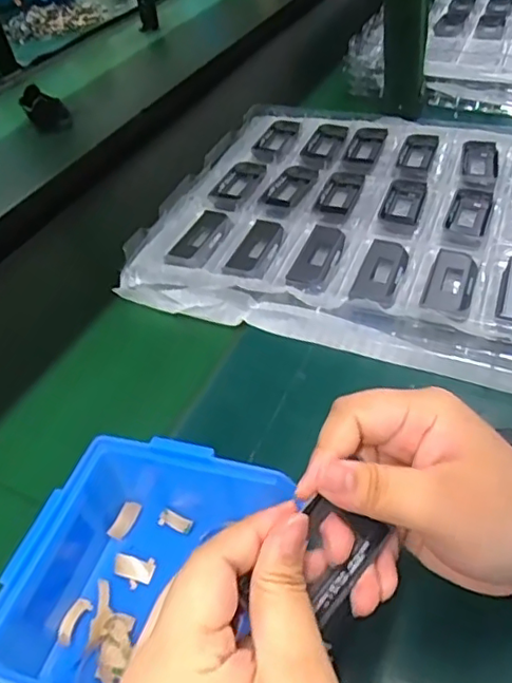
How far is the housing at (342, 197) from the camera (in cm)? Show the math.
Endpoints: (346, 173), (332, 215)
True span ≈ 4.5 cm
Apparent span = √((346 − 332)² + (215 − 173)²) = 44 px
Focal length ≈ 590 px
Depth = focal length × true span / apparent span = 590 × 4.5 / 44 = 60.3 cm
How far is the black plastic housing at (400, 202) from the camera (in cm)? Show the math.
Endpoints: (410, 181), (396, 224)
True span ≈ 4.4 cm
Apparent span = √((410 − 396)² + (224 − 181)²) = 45 px
Depth = focal length × true span / apparent span = 590 × 4.4 / 45 = 57.7 cm
